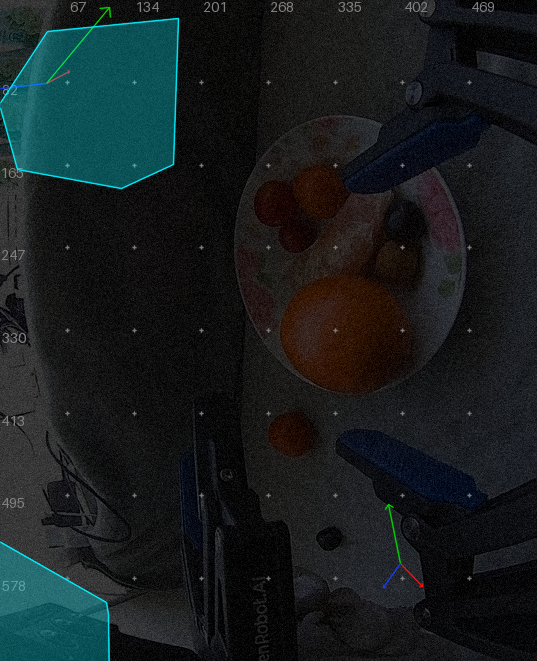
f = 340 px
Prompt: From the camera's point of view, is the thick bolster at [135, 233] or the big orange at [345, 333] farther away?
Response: thick bolster

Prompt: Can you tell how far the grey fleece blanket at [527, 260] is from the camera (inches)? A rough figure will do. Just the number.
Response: 5

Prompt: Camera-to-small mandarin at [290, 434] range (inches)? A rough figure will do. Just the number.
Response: 11

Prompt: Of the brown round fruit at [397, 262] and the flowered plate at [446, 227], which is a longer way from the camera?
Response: brown round fruit

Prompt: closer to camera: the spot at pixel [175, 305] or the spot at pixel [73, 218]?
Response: spot at pixel [73, 218]

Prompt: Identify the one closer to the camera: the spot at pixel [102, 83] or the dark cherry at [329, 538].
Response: spot at pixel [102, 83]

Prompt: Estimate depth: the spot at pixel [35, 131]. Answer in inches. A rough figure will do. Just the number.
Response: 6

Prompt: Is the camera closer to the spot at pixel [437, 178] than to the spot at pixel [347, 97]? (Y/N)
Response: Y

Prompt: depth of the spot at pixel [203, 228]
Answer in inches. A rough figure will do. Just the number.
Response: 11

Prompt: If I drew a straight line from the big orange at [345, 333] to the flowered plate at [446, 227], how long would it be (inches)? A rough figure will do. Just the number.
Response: 3

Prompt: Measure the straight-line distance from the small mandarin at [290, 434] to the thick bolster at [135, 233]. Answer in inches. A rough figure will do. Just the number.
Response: 8

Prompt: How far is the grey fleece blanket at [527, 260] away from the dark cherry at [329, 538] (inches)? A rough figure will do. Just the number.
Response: 11

